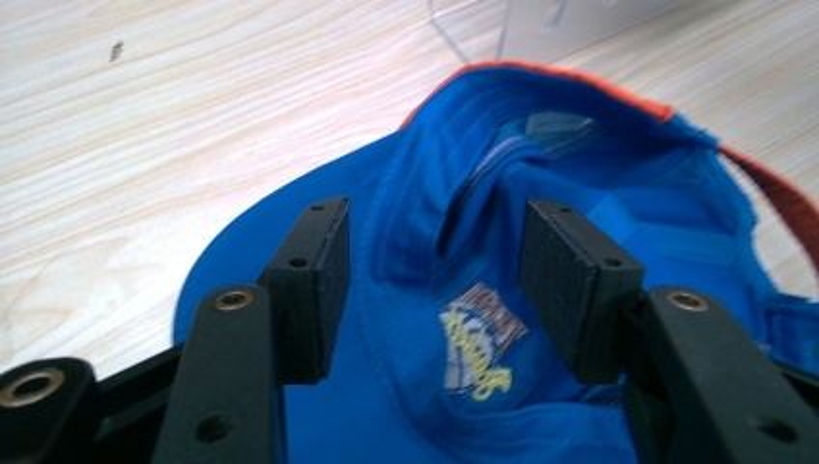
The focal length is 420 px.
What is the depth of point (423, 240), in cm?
15.5
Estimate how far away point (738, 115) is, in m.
0.21
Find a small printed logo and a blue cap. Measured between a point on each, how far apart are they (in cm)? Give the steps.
Small printed logo: pixel (481, 325), depth ≈ 16.6 cm
Blue cap: pixel (451, 362), depth ≈ 16.1 cm
Gap across the image ≈ 1.8 cm
Depth gap = 16.6 - 16.1 = 0.5 cm
Total distance = sqrt(gap across the image^2 + depth gap^2) = sqrt(1.8^2 + 0.5^2) = 1.9 cm
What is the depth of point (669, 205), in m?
0.18
